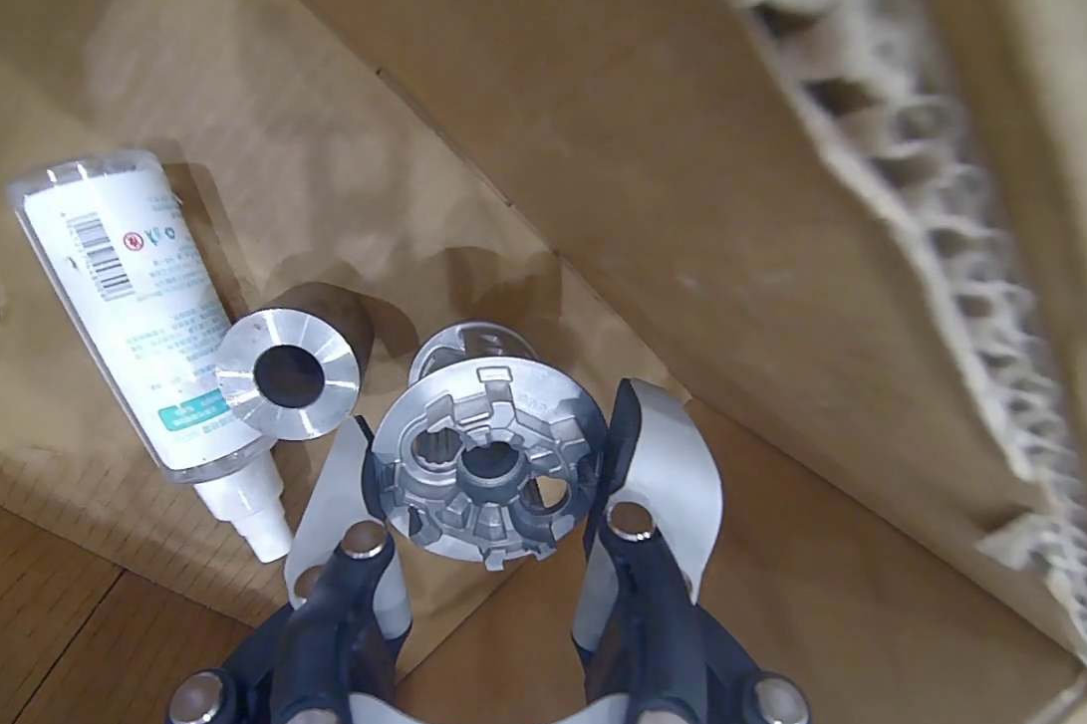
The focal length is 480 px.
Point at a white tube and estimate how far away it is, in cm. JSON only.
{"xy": [136, 291], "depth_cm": 12.8}
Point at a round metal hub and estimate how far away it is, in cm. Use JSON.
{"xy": [485, 479], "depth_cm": 10.5}
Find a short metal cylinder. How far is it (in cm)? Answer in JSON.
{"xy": [288, 374], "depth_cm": 13.9}
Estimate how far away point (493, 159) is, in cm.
14.0
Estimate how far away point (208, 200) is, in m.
0.15
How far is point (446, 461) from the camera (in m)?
0.11
